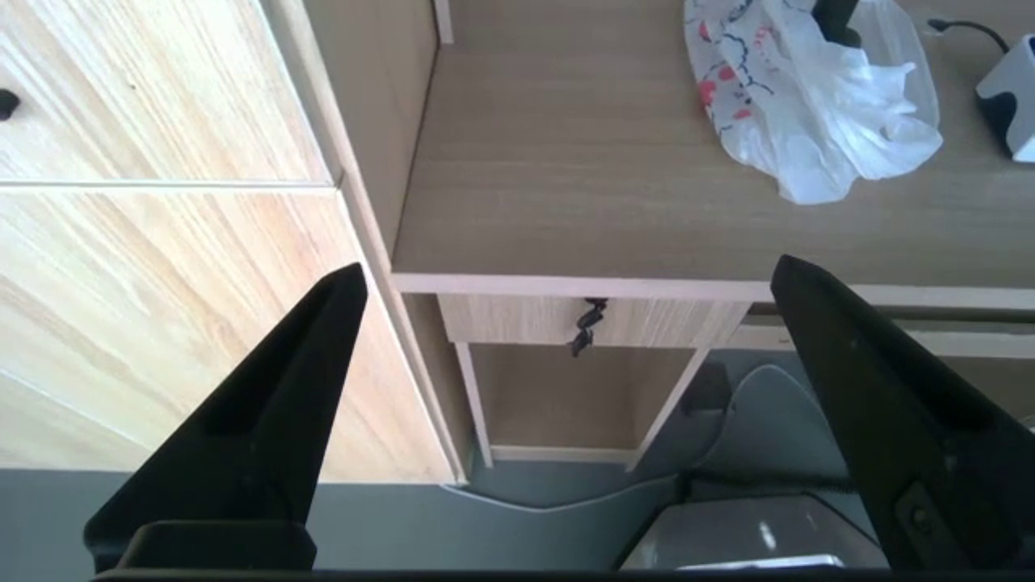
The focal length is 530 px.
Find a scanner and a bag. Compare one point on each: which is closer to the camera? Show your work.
Scanner: pixel (1009, 97), depth ~ 50.7 cm
Bag: pixel (809, 97), depth ~ 41.5 cm
Compare the depths: 41.5 < 50.7
Answer: bag
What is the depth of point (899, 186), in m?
0.488
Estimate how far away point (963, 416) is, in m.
0.083
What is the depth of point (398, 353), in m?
0.523
